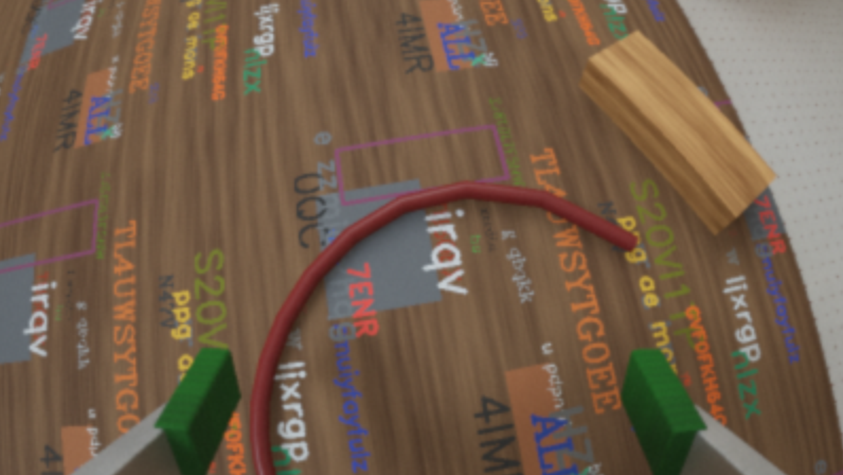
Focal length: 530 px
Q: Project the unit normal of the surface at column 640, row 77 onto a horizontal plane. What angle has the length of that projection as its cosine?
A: 90°
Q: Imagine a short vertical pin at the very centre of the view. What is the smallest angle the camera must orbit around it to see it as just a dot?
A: 21°
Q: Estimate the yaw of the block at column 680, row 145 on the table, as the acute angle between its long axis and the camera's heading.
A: 34°
